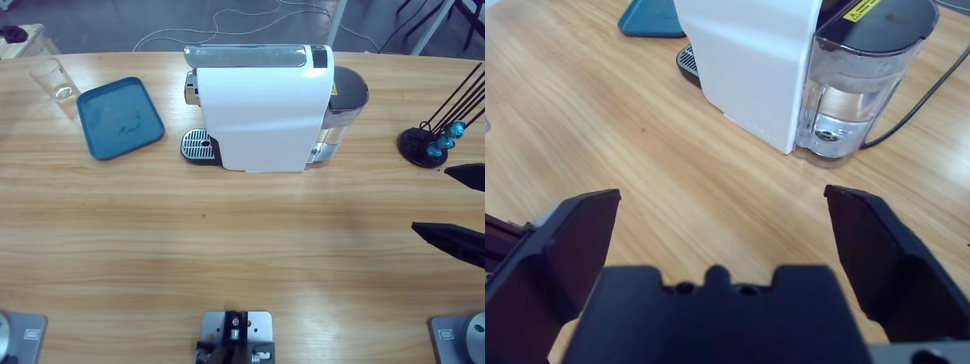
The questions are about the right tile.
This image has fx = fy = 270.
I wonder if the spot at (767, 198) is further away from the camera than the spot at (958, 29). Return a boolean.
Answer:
false
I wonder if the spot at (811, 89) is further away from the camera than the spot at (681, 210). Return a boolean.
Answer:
false
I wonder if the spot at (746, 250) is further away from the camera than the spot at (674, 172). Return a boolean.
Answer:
false
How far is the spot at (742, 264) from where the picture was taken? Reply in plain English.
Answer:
Its depth is about 0.309 meters.
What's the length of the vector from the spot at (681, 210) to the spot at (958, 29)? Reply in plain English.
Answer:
Roughly 0.539 meters.
